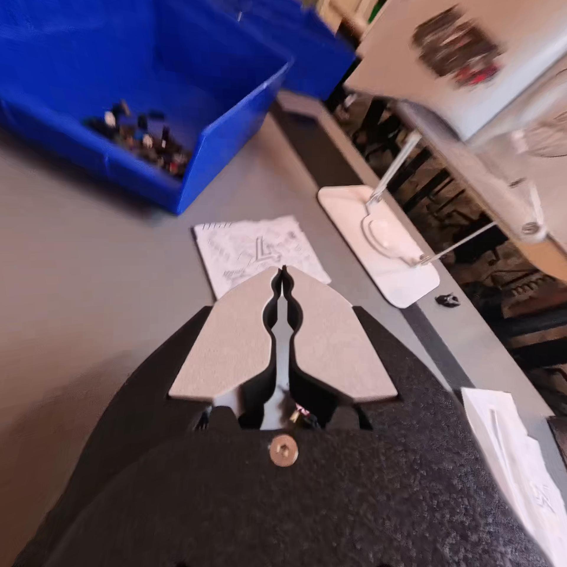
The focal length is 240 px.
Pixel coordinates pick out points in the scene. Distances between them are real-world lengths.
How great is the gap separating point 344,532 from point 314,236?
0.311 m

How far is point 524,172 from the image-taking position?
22.3 centimetres

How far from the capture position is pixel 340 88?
2.112 m

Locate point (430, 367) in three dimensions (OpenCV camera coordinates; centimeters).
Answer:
(18.9, 10.8, 30.7)

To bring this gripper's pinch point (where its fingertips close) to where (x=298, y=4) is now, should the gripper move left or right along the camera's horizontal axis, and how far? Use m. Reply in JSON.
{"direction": "right", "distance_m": 0.035}

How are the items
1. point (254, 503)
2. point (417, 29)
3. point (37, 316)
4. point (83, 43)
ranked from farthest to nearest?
point (83, 43) > point (417, 29) > point (37, 316) > point (254, 503)

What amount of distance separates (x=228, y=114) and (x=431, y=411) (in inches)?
9.38

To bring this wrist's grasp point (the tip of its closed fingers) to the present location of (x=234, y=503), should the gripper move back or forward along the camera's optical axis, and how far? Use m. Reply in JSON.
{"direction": "back", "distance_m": 0.102}

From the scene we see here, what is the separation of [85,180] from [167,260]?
11.0 centimetres

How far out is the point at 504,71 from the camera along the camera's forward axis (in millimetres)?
200

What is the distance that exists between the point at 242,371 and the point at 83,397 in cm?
15.2

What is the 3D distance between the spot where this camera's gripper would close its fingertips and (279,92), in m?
0.541

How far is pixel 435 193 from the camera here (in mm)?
2555

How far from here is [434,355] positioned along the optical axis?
320mm

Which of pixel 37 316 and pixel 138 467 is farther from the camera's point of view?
pixel 37 316

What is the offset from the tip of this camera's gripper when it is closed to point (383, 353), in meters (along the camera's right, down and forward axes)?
(0.032, 0.030, -0.068)

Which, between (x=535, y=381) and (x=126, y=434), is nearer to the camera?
(x=126, y=434)

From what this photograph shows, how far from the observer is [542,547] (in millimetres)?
225

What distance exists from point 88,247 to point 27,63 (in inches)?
7.81

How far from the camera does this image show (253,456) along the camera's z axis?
0.049 meters

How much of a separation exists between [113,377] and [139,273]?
85 mm

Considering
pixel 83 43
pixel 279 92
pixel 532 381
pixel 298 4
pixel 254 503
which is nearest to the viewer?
pixel 254 503

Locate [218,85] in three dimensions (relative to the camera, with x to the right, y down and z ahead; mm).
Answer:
(-104, -317, 380)

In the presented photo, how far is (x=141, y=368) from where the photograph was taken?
0.071m

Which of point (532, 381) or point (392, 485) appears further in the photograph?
point (532, 381)

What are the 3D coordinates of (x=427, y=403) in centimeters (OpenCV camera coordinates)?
(3.8, 3.1, 6.2)

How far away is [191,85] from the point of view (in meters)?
0.378
